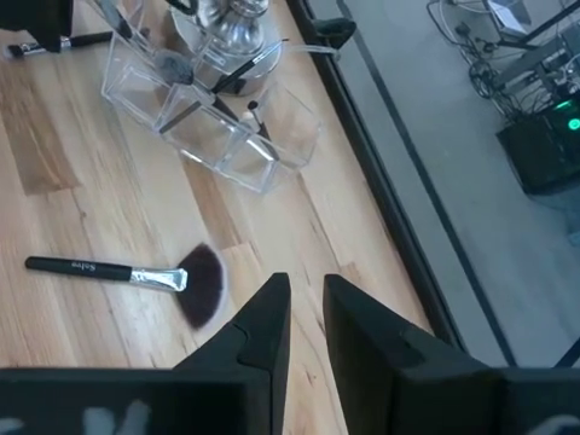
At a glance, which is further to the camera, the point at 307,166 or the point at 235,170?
the point at 307,166

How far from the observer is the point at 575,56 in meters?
2.61

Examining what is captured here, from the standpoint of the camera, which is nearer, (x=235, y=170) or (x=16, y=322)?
(x=16, y=322)

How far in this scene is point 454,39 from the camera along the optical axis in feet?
9.62

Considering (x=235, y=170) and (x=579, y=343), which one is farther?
(x=579, y=343)

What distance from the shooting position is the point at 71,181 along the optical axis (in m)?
0.30

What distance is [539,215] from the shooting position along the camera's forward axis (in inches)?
106.33

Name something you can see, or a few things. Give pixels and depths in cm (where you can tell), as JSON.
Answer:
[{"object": "clear container", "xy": [213, 121]}, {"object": "fan brush", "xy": [129, 277], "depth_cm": 29.7}]

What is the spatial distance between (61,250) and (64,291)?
31mm

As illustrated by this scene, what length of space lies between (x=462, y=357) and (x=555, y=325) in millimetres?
2813

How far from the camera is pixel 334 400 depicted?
0.37 meters

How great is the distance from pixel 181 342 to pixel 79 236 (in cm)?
11.7

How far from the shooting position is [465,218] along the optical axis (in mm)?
2253

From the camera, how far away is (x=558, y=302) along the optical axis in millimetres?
2454

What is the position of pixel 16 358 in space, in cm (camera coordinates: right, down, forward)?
(-18.3, 9.4, 24.9)

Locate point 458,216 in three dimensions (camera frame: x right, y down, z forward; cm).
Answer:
(93.4, -0.4, 222.4)

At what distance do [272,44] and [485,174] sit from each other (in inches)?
95.66

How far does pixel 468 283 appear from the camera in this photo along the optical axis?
207.0 cm
